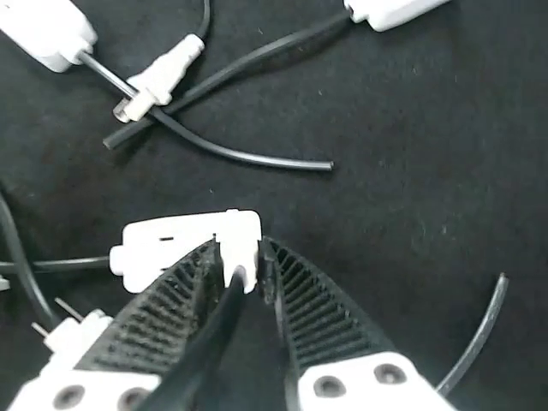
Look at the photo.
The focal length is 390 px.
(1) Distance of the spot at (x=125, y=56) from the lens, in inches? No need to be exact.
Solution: 8in
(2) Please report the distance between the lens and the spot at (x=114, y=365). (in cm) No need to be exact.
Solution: 8cm
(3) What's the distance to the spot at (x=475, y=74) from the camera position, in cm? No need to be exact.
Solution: 19cm
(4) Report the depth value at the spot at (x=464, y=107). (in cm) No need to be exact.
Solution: 18cm
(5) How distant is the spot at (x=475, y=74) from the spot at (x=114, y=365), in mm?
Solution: 193mm
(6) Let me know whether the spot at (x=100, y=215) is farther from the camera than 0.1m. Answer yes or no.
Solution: yes
